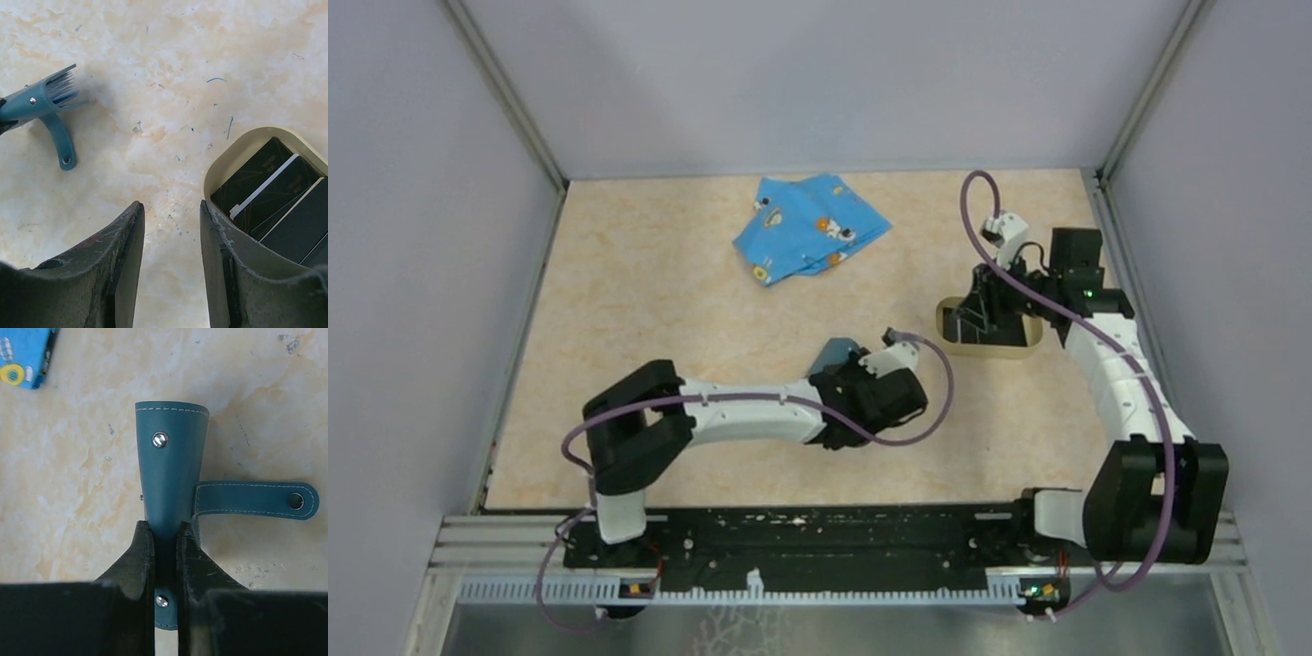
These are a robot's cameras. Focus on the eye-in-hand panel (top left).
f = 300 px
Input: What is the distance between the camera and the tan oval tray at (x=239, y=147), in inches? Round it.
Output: The camera is 11 in from the tan oval tray at (x=239, y=147).
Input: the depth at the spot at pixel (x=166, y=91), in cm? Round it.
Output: Looks like 33 cm.
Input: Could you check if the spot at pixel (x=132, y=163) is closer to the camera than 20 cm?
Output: no
